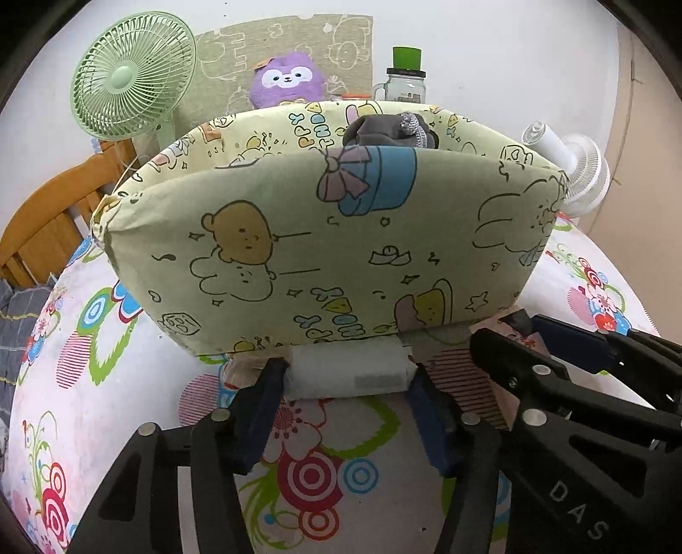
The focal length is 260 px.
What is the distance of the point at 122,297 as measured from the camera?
16.4cm

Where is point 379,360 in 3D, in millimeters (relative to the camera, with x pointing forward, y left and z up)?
(109, -15, -27)

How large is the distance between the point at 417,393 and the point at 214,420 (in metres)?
0.08

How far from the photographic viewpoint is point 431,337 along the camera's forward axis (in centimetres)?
13.7

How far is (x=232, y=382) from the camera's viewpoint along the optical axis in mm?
121

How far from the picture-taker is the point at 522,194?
73mm

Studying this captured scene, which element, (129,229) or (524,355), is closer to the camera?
(129,229)

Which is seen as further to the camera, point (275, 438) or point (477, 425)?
point (275, 438)

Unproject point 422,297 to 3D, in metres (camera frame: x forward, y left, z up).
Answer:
(0.110, -0.034, 0.000)

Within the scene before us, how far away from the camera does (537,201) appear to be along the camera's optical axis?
7.5 cm

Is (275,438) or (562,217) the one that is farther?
(562,217)

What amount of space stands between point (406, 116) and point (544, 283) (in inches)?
6.25

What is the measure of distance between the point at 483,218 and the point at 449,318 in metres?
0.06

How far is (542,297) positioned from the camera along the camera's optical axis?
6.03 inches

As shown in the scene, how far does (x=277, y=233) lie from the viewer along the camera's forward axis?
2.87 inches

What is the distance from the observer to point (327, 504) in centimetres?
8.4

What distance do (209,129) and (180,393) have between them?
18.3cm
